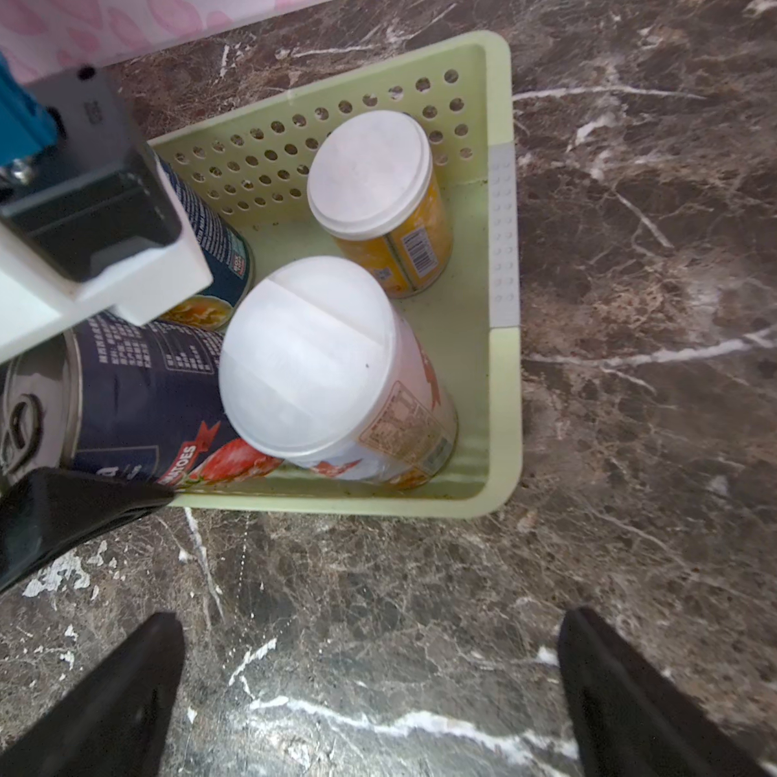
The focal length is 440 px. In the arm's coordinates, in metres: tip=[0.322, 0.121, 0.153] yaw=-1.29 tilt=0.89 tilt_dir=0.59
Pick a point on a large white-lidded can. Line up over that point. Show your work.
Large white-lidded can: at (307, 357)
Going straight down, the gripper lands at: (467, 601)
Offset right in the image: about -0.026 m
Offset up in the image: about 0.074 m
Image right, in the arm's axes = (cos(yaw), sin(yaw)) = (cos(-1.29), sin(-1.29)) = (0.277, -0.961)
Image up, in the arm's axes = (-sin(yaw), cos(yaw)) = (0.961, 0.277)
Move = offset right * image right + offset up * image up = -0.026 * (0.277, -0.961) + 0.074 * (0.961, 0.277) = (0.064, 0.045) m
Goal = tip + move = (0.322, 0.121) + (0.064, 0.045) = (0.386, 0.166) m
Distance to move = sqrt(0.064^2 + 0.045^2) = 0.078 m
Already lined up (within 0.02 m)? 0.078 >= 0.02, so no
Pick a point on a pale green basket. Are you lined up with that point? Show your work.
Pale green basket: at (502, 269)
Going straight down, the gripper lands at: (467, 601)
Offset right in the image: about 0.036 m
Offset up in the image: about 0.115 m
Image right, in the arm's axes = (cos(yaw), sin(yaw)) = (cos(-1.29), sin(-1.29)) = (0.277, -0.961)
Image up, in the arm's axes = (-sin(yaw), cos(yaw)) = (0.961, 0.277)
Move = offset right * image right + offset up * image up = 0.036 * (0.277, -0.961) + 0.115 * (0.961, 0.277) = (0.120, -0.003) m
Goal = tip + move = (0.322, 0.121) + (0.120, -0.003) = (0.442, 0.118) m
Distance to move = sqrt(0.120^2 + (-0.003)^2) = 0.120 m
Lined up (within 0.02 m)? 0.120 >= 0.02, so no
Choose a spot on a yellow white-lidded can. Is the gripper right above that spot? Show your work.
Yellow white-lidded can: at (374, 175)
Going straight down, the gripper lands at: (467, 601)
Offset right in the image: about -0.018 m
Offset up in the image: about 0.183 m
Image right, in the arm's axes = (cos(yaw), sin(yaw)) = (cos(-1.29), sin(-1.29)) = (0.277, -0.961)
Image up, in the arm's axes = (-sin(yaw), cos(yaw)) = (0.961, 0.277)
Move = offset right * image right + offset up * image up = -0.018 * (0.277, -0.961) + 0.183 * (0.961, 0.277) = (0.171, 0.068) m
Goal = tip + move = (0.322, 0.121) + (0.171, 0.068) = (0.493, 0.189) m
Distance to move = sqrt(0.171^2 + 0.068^2) = 0.184 m
Lined up (within 0.02 m)? 0.184 >= 0.02, so no
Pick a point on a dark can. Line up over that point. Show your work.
Dark can: at (139, 397)
Going straight down, the gripper lands at: (467, 601)
Offset right in the image: about -0.088 m
Offset up in the image: about 0.065 m
Image right, in the arm's axes = (cos(yaw), sin(yaw)) = (cos(-1.29), sin(-1.29)) = (0.277, -0.961)
Image up, in the arm's axes = (-sin(yaw), cos(yaw)) = (0.961, 0.277)
Move = offset right * image right + offset up * image up = -0.088 * (0.277, -0.961) + 0.065 * (0.961, 0.277) = (0.038, 0.103) m
Goal = tip + move = (0.322, 0.121) + (0.038, 0.103) = (0.360, 0.224) m
Distance to move = sqrt(0.038^2 + 0.103^2) = 0.110 m
Already lined up (within 0.02 m)? 0.110 >= 0.02, so no
